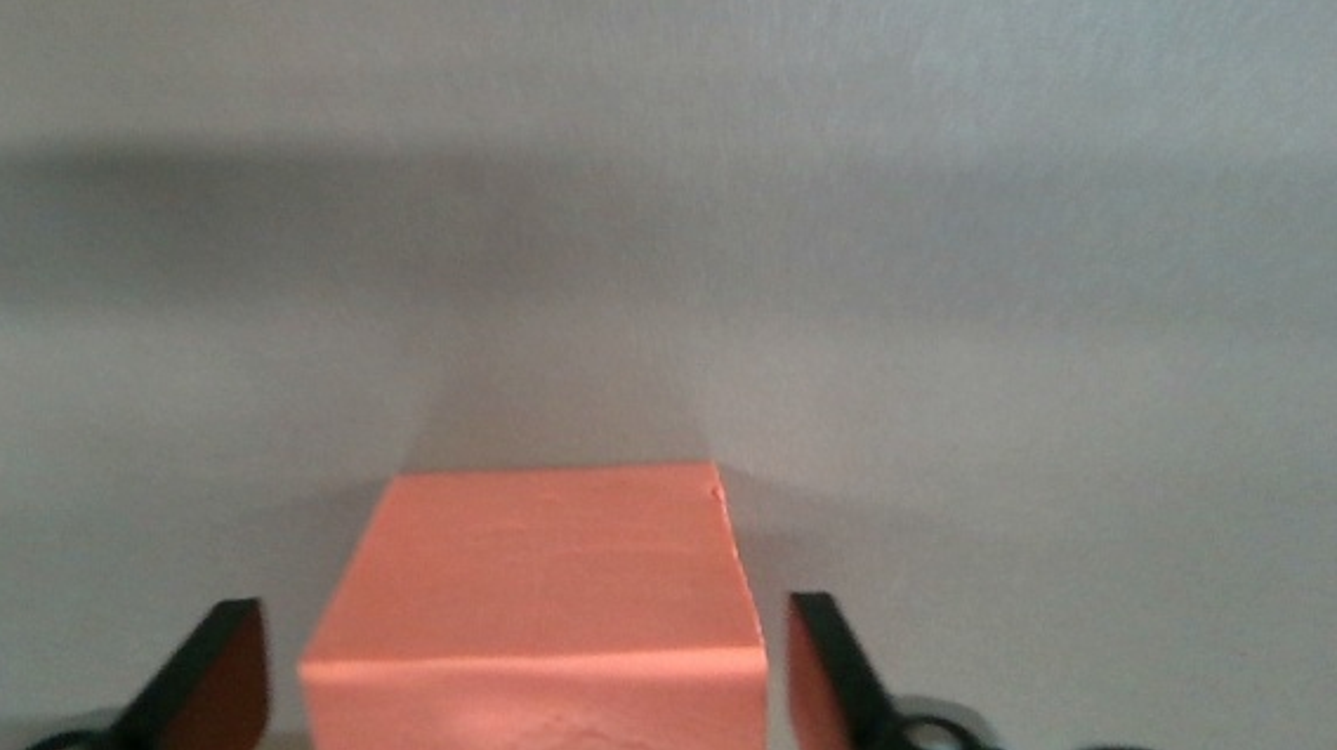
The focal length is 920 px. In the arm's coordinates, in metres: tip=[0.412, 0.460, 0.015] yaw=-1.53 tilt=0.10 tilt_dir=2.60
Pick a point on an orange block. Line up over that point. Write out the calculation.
Orange block: at (536, 656)
Spot straight below the gripper: (528, 614)
Offset right in the picture ≈ 0.006 m
Offset up in the picture ≈ 0.021 m, ignoring height (the point only appears below the landing spot because of the viewpoint)
Picture right, in the arm's axes = (cos(yaw), sin(yaw)) = (cos(-1.53), sin(-1.53)) = (0.041, -0.999)
Picture up, in the arm's axes = (-sin(yaw), cos(yaw)) = (0.999, 0.041)
Move = offset right * picture right + offset up * picture up = 0.006 * (0.041, -0.999) + 0.021 * (0.999, 0.041) = (0.021, -0.005) m
New position = tip + move = (0.412, 0.460) + (0.021, -0.005) = (0.433, 0.455) m
Length of the move = sqrt(0.021^2 + (-0.005)^2) = 0.022 m
Lined up before the move (within 0.02 m)? 0.022 >= 0.02, so no
